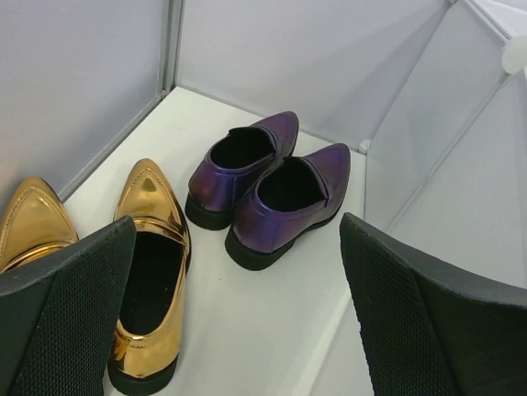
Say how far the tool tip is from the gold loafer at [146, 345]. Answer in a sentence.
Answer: The fingertips are 0.208 m from the gold loafer at [146, 345].
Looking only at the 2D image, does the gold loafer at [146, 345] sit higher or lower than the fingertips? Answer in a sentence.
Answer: The gold loafer at [146, 345] is lower in the 2D image.
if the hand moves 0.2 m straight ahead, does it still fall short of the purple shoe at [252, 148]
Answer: Yep
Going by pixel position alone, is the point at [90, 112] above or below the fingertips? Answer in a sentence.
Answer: The point at [90, 112] appears above the fingertips in the frame.
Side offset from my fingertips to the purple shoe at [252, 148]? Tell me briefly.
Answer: Just about 0.024 m to the right.
